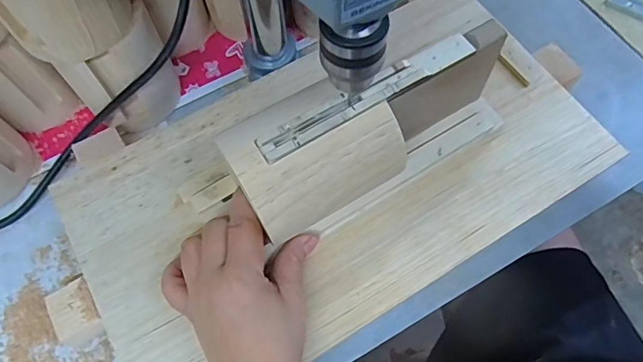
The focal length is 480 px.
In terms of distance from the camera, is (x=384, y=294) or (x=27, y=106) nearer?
(x=384, y=294)

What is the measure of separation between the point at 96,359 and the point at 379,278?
210 mm

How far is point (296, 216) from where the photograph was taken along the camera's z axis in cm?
27.9

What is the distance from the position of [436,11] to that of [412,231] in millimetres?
208

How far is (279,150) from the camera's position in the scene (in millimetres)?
273

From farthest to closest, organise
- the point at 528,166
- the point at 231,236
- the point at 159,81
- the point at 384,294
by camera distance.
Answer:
the point at 159,81 → the point at 528,166 → the point at 384,294 → the point at 231,236

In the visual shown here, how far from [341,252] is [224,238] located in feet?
0.291

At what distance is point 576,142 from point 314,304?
0.232m

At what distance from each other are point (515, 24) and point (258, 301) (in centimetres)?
36.7

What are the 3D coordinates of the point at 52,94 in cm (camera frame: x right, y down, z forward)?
(-22.8, -7.3, 40.4)

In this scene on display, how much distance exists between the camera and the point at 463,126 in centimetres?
35.8

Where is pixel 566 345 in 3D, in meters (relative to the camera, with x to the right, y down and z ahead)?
(0.199, 0.134, 0.387)

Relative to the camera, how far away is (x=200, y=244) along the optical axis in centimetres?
29.7

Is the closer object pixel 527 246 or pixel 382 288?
pixel 382 288

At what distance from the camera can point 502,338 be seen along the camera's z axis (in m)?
0.427

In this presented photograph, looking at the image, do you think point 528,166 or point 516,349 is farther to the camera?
point 516,349

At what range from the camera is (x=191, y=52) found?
0.451 metres

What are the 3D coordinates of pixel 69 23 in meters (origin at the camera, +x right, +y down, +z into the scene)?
(-0.157, -0.098, 0.297)

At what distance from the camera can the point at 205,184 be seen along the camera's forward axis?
35.1 centimetres

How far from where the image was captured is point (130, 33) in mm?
338

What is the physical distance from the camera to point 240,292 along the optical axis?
0.264 meters

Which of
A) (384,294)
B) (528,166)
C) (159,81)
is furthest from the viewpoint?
(159,81)

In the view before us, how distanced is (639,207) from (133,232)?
3.655ft
